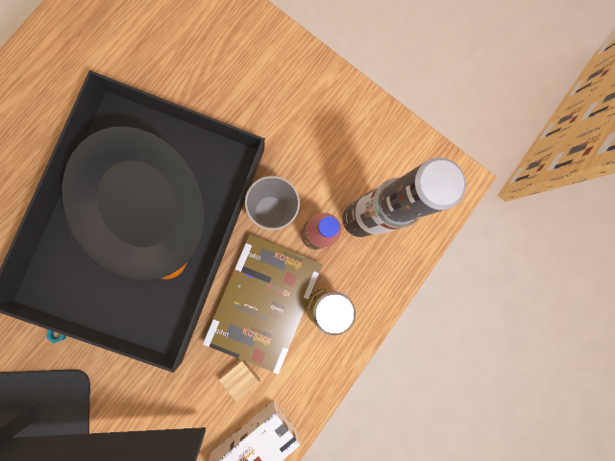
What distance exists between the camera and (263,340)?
742 mm

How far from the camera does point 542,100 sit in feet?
5.450

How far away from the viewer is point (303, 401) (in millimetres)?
771

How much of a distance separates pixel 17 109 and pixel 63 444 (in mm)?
552

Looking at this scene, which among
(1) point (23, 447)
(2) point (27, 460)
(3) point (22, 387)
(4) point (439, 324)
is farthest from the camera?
(4) point (439, 324)

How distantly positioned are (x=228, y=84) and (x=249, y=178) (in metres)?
0.206

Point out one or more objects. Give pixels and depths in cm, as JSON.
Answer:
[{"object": "plate", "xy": [133, 203], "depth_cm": 67.8}, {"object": "cup", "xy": [272, 203], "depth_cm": 79.0}, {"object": "book", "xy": [262, 303], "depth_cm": 74.7}, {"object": "can", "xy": [424, 190], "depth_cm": 43.1}]

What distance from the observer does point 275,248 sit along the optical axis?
29.82 inches

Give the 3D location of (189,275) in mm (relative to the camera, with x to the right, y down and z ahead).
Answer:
(-205, 78, 765)

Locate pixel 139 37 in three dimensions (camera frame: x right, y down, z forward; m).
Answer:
(-0.303, -0.348, 0.793)

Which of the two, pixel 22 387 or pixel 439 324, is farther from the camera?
pixel 439 324

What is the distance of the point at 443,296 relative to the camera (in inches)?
61.26

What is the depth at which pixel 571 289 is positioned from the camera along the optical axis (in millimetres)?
1611

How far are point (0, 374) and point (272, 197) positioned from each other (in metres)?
0.531

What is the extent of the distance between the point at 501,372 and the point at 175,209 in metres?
1.363

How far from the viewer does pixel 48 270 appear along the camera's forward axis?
0.740m

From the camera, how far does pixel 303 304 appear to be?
2.476ft

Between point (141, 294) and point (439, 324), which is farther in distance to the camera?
point (439, 324)
